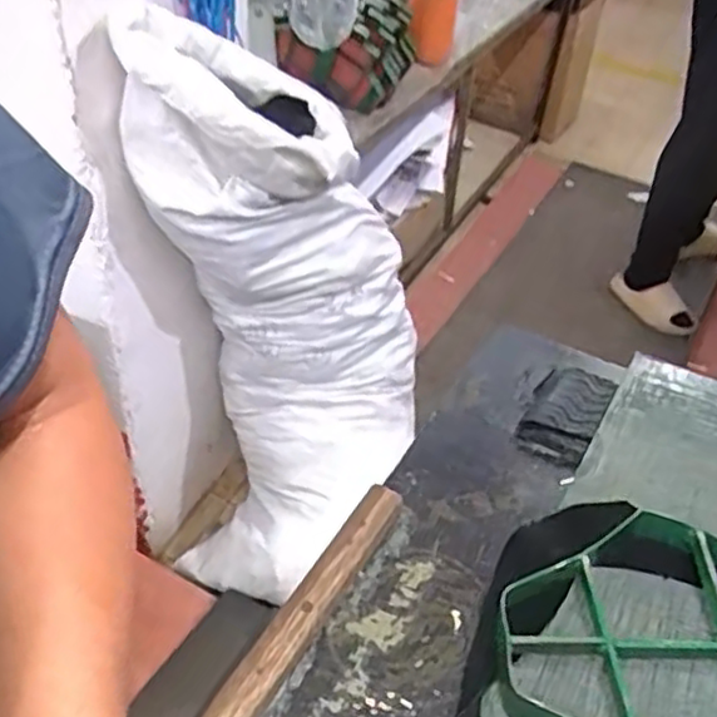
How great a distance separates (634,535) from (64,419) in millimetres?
439

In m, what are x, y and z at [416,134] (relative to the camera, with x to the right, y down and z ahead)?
(0.153, -0.584, 2.174)

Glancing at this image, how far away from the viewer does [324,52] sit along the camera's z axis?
175.9 cm

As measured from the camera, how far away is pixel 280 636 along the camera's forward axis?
0.55 metres

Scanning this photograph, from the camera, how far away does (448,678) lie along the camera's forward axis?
0.55 metres

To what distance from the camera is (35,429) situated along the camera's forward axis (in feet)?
1.19

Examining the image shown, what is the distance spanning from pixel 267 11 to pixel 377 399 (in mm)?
782

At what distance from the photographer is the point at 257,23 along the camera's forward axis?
1.62 meters

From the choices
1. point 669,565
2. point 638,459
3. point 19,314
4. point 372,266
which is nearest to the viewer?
point 19,314

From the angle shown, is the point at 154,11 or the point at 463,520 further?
the point at 154,11

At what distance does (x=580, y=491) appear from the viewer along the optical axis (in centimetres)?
66.4

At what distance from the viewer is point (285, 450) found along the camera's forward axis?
1.61 m

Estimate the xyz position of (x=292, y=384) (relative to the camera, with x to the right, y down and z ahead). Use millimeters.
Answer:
(-125, 50, 1577)

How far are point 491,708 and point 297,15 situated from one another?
1.50 m

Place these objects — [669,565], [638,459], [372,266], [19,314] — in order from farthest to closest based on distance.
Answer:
[372,266] > [638,459] > [669,565] > [19,314]

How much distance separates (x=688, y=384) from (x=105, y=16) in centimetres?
87.8

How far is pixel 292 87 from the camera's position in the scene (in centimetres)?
136.4

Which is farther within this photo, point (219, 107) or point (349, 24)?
point (349, 24)

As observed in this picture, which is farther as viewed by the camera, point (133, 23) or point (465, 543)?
point (133, 23)

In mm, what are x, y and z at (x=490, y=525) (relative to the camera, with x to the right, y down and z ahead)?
(106, 135, 654)

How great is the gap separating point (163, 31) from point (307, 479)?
834 mm

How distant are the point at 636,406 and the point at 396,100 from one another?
1.29 metres

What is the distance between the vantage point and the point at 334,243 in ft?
4.70
